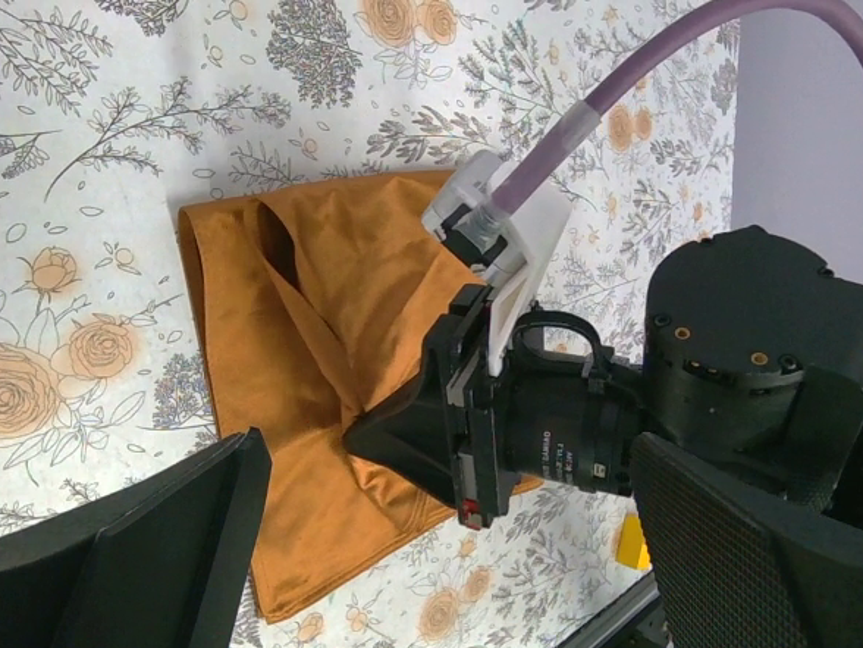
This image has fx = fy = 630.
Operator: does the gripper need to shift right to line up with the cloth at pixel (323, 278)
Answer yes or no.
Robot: No.
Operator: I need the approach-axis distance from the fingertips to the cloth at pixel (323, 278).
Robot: About 18.4 centimetres.
